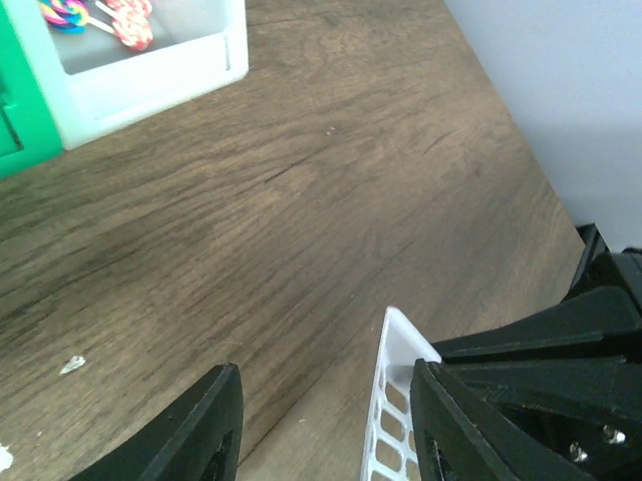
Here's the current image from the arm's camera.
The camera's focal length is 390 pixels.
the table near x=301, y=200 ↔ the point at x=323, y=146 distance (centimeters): 5.6
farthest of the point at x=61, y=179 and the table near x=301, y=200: table near x=301, y=200
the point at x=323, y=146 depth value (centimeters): 31.1
